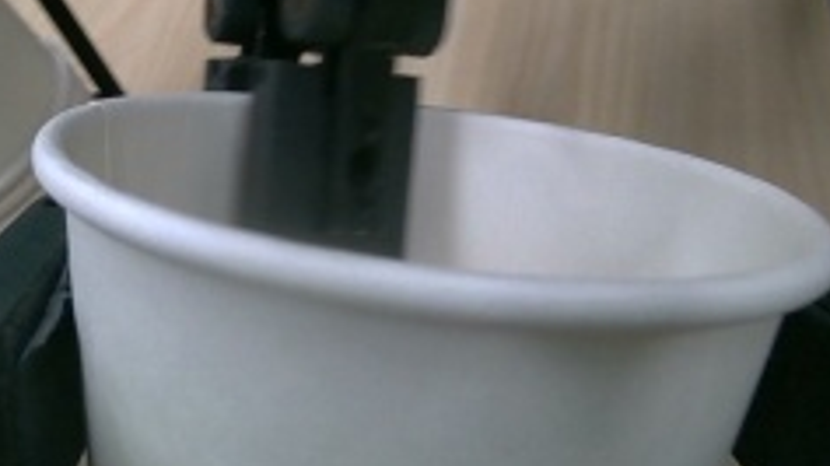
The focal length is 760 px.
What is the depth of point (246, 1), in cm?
12.8
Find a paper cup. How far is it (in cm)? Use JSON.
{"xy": [411, 439], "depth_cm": 5.3}
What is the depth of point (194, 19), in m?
0.301
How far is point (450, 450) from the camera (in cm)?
5.3
